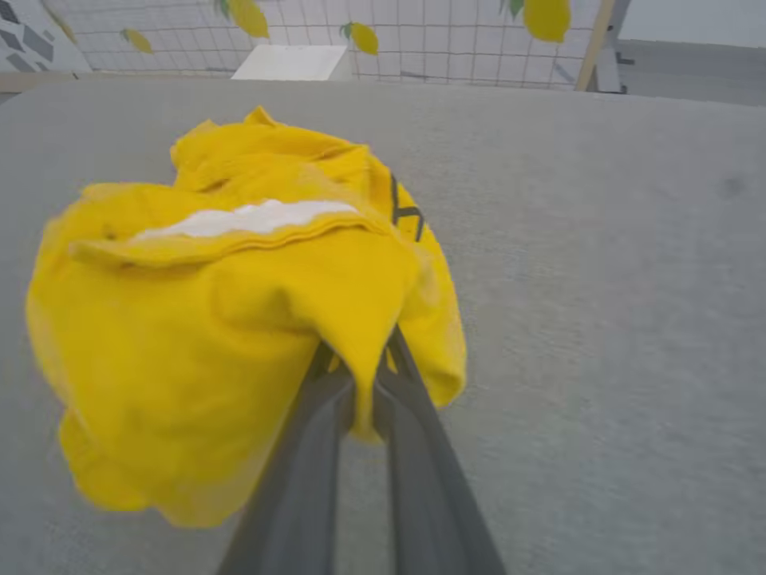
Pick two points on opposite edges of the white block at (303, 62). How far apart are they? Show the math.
Physical size ≈ 23.1 cm
Edge pixels: (243, 62), (350, 63)
Apparent size = √((350 − 243)² + (63 − 62)²) = 107 px
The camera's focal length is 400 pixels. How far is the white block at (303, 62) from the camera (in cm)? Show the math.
Distance from the camera = focal length × physical size ÷ apparent size = 400 × 23.1 ÷ 107 = 86.4 cm
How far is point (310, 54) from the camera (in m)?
0.800
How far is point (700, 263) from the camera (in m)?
0.204
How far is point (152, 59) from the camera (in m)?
0.970
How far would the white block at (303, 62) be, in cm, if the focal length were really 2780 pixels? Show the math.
Distance from the camera = focal length × physical size ÷ apparent size = 2780 × 23.1 ÷ 107 = 600.2 cm
